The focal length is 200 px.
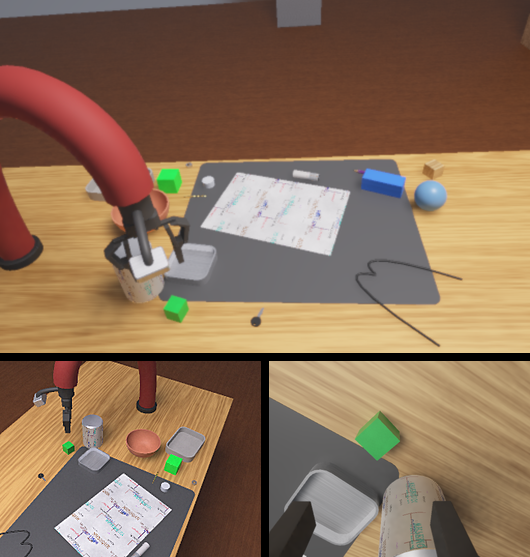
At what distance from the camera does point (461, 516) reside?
0.265 m

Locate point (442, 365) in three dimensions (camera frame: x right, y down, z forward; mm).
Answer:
(40, -86, 187)

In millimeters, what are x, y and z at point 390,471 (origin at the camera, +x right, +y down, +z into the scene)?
(-11, 15, 233)

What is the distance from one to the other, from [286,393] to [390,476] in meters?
0.138

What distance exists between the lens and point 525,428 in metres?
0.216

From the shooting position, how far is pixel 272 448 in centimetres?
21.7

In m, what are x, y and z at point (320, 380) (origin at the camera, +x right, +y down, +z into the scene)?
(-0.076, -0.075, 0.190)

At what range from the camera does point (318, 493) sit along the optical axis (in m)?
0.240

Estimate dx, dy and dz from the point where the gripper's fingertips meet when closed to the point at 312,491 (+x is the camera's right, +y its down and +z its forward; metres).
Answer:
(-0.091, 0.009, 0.131)

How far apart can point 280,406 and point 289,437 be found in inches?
1.28

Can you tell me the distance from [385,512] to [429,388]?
129mm

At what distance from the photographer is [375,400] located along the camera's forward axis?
0.199 meters

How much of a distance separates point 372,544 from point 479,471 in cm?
17.7

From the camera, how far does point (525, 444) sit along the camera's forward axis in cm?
22.4

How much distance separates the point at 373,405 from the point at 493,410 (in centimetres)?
12.2

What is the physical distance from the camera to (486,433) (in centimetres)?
21.7

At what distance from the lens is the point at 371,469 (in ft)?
0.760

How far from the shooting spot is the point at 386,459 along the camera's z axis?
0.746 ft

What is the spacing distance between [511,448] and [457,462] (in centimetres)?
5.9
